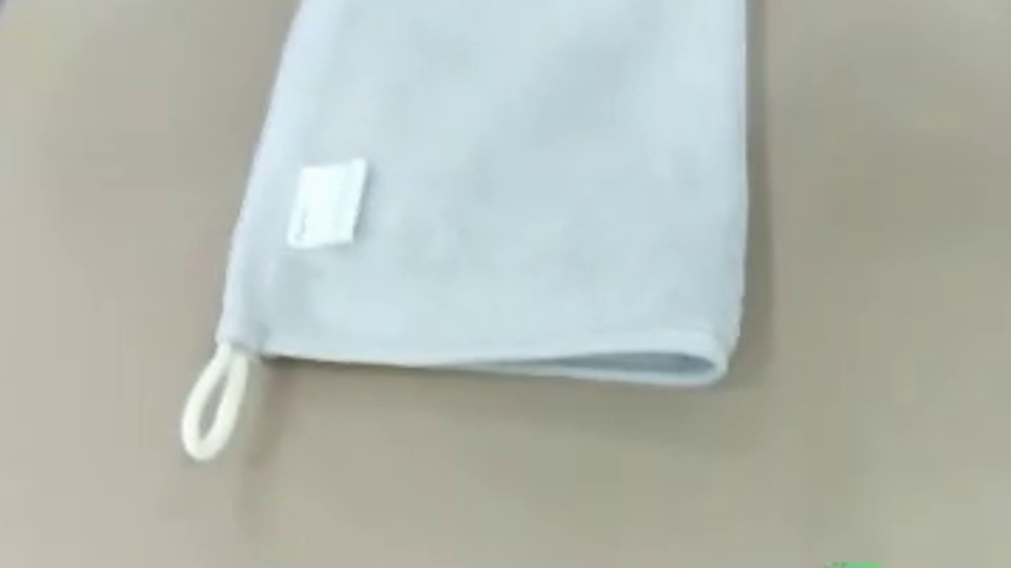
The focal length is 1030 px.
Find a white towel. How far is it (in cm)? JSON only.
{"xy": [498, 173], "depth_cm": 35.3}
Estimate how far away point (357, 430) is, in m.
0.32
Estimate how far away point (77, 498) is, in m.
0.31
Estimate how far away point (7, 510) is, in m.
0.31
